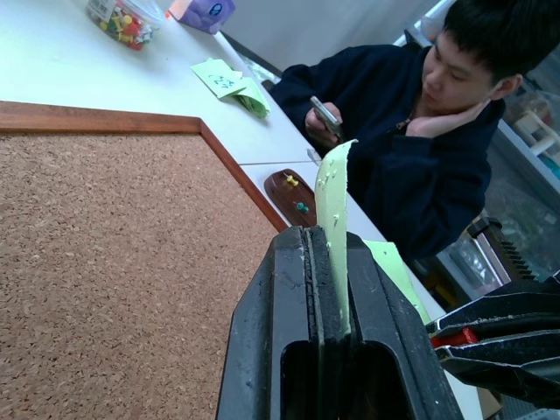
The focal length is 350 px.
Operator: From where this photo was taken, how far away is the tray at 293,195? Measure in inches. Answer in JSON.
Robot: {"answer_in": 14.8}
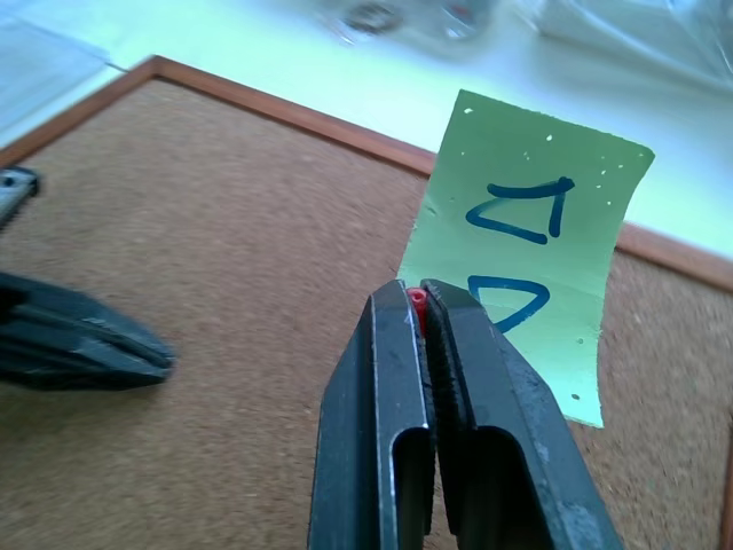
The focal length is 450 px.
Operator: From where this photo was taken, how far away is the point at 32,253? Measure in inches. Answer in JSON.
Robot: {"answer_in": 8.3}
